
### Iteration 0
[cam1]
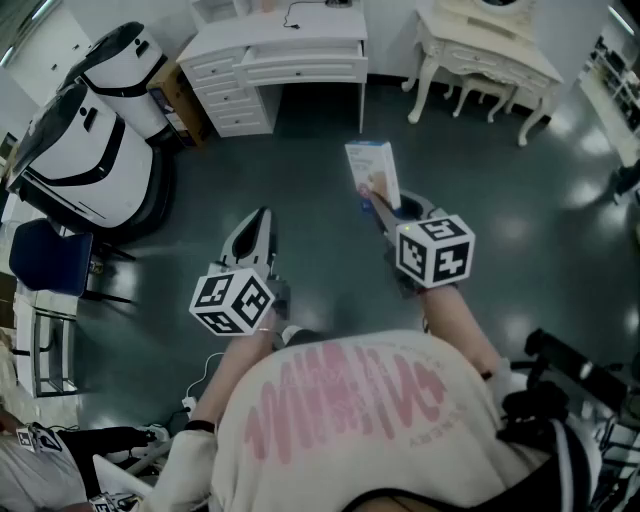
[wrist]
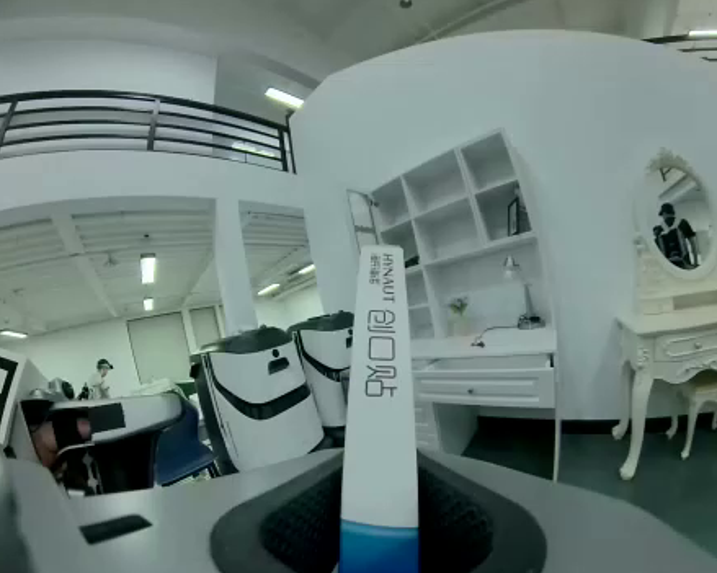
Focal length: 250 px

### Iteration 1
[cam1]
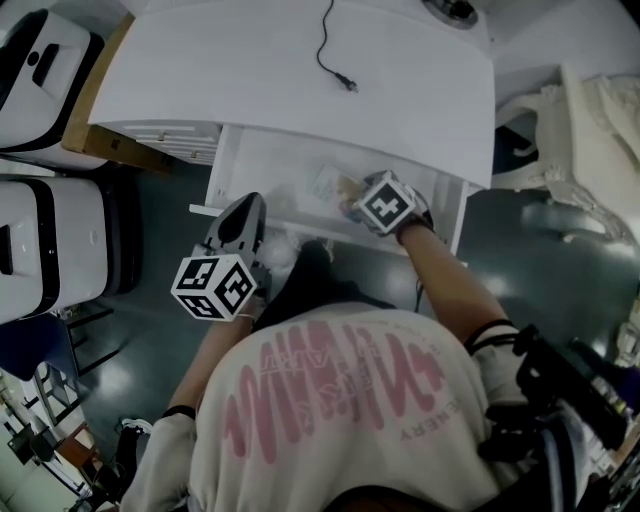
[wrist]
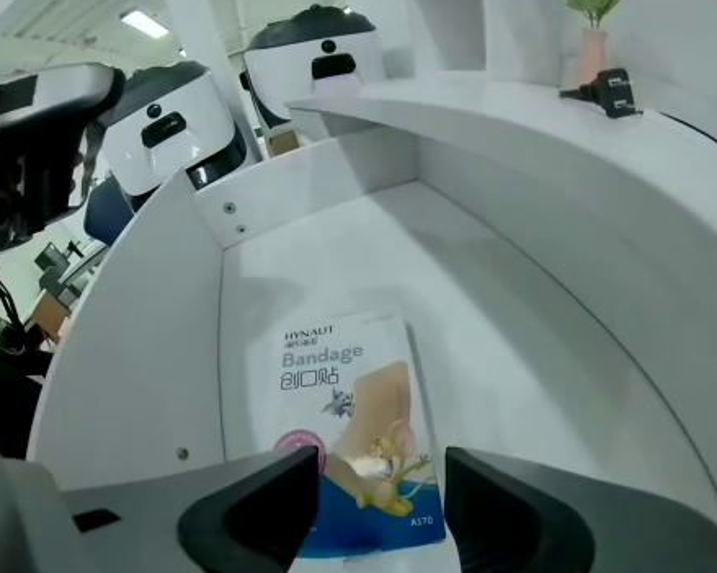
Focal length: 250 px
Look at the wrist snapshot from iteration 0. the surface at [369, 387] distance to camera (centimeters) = 9.5
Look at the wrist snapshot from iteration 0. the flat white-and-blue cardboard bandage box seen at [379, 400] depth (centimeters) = 9.2
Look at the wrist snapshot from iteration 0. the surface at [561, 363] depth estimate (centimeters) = 113.7
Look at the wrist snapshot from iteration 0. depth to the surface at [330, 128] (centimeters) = 240.2
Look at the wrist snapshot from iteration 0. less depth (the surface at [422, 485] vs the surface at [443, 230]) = surface at [422, 485]
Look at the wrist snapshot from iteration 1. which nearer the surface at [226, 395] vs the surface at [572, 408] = surface at [572, 408]
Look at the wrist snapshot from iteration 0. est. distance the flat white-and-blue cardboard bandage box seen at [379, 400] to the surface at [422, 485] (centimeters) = 3.8
